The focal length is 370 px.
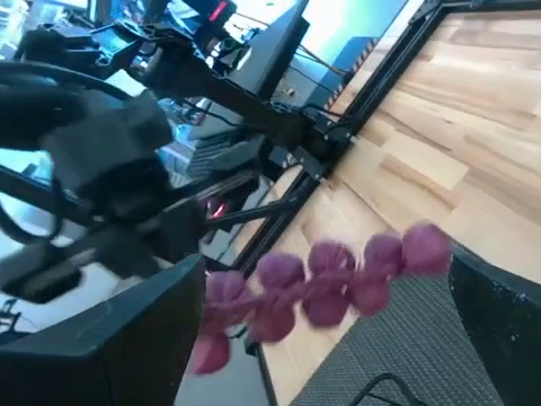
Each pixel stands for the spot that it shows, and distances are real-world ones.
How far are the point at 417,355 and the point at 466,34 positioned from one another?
569mm

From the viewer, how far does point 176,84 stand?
22.24 inches

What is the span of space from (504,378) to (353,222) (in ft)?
1.89

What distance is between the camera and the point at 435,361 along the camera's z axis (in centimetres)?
40.5

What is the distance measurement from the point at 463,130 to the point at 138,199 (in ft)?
1.61

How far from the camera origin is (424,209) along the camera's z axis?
0.53m

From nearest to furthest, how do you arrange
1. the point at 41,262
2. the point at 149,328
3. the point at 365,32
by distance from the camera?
1. the point at 149,328
2. the point at 41,262
3. the point at 365,32

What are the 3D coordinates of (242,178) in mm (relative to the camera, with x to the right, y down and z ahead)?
(-22, -20, 304)

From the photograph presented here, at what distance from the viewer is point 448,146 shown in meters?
0.55

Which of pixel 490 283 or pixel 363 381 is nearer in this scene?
pixel 490 283

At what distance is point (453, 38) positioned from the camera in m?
0.66

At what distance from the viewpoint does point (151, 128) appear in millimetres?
235

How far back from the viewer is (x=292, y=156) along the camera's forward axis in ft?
3.10

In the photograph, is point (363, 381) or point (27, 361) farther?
point (363, 381)

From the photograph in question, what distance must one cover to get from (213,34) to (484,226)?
96.6 centimetres

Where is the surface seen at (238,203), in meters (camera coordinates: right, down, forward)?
(-0.088, 0.002, 1.049)

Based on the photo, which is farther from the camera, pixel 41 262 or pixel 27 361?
pixel 41 262

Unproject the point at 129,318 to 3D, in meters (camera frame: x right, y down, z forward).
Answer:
(-0.026, 0.021, 0.068)

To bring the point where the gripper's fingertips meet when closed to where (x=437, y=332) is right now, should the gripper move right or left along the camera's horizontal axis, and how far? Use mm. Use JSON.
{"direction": "right", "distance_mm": 182}

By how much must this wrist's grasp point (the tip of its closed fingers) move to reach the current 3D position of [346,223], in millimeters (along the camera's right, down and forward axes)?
(122, 19, 555)

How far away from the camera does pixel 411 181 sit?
575mm

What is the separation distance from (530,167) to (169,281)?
0.48m

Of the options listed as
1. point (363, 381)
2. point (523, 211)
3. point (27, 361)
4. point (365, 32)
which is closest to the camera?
point (27, 361)

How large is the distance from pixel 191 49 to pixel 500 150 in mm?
461

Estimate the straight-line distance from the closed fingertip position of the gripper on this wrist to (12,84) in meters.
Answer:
0.24

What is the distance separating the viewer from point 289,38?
1117 millimetres

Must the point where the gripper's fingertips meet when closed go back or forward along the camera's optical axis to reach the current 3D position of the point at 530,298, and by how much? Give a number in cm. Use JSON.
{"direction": "back", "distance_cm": 3.7}
